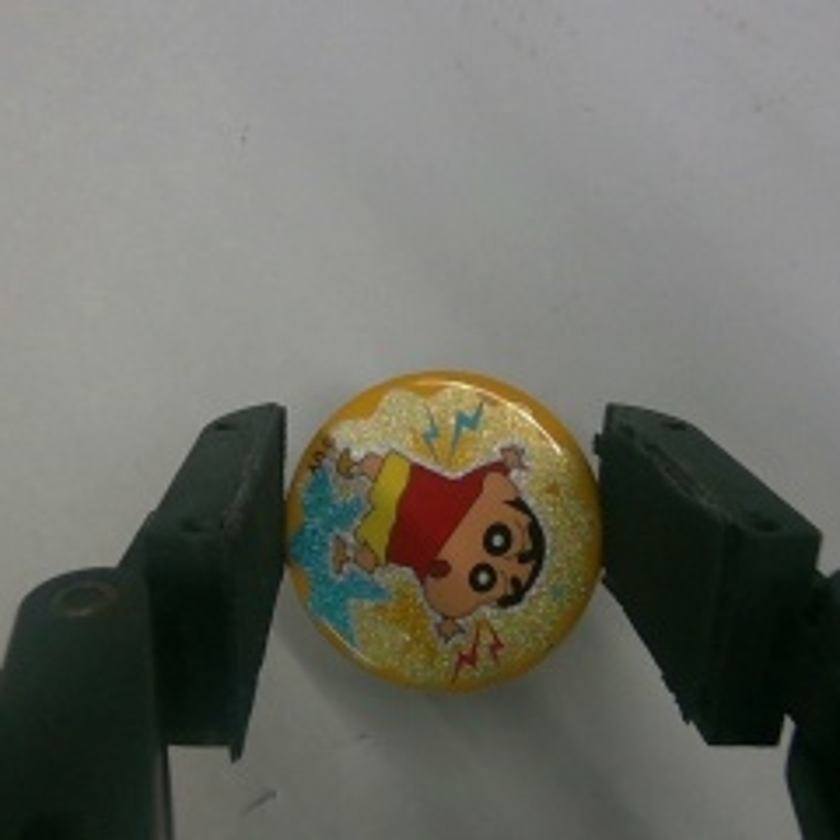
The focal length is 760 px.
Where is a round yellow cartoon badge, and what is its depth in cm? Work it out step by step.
Position in the image: (442, 516)
Endpoints: (442, 372), (442, 687)
Apparent size = 687 - 372 = 315 px
Actual size ≈ 3.7 cm
Distance = focal length × actual size / apparent size = 760 × 3.7 / 315 = 8.9 cm
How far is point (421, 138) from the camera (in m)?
0.138
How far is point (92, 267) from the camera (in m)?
0.137
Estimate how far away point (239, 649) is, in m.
0.072
